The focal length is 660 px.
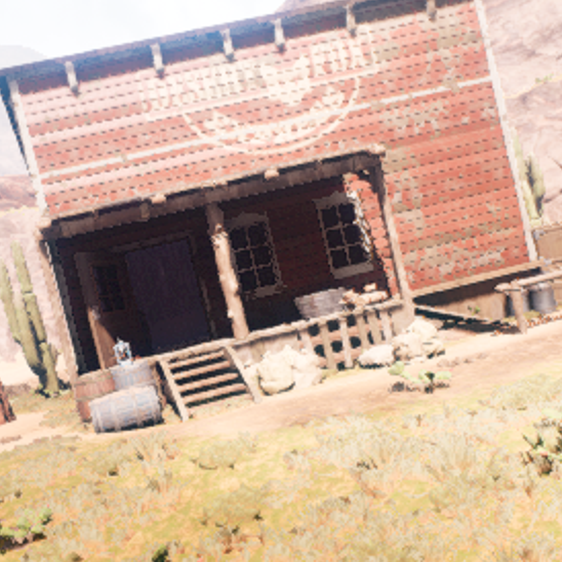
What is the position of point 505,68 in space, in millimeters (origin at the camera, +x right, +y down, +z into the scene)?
(11928, -11480, 41738)

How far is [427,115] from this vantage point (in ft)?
50.3

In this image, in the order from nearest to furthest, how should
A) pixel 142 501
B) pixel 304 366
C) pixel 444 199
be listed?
1. pixel 142 501
2. pixel 304 366
3. pixel 444 199

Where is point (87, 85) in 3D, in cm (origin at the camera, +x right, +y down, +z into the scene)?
(-396, -393, 1334)

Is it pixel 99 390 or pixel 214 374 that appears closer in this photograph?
pixel 99 390

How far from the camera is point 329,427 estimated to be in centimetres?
750

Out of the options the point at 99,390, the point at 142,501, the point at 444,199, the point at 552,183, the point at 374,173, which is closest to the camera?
the point at 142,501

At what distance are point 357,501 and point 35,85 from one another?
10.9 meters

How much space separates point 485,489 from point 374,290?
23.9 feet

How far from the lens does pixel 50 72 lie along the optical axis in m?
13.1

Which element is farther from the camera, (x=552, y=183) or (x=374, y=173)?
(x=552, y=183)

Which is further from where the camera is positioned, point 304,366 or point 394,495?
point 304,366

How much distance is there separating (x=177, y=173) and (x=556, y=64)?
32.8 m

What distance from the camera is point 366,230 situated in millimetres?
14640

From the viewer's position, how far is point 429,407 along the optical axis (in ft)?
26.1

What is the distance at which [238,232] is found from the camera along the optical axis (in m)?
22.1

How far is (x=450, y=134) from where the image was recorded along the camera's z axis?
15434 millimetres

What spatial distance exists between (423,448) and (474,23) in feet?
38.7

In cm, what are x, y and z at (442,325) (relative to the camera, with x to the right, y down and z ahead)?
(332, 103, 1508)

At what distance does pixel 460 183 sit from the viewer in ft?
50.5

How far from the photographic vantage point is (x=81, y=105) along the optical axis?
43.5 feet

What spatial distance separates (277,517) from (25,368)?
3098cm

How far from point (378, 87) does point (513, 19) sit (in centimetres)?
3272
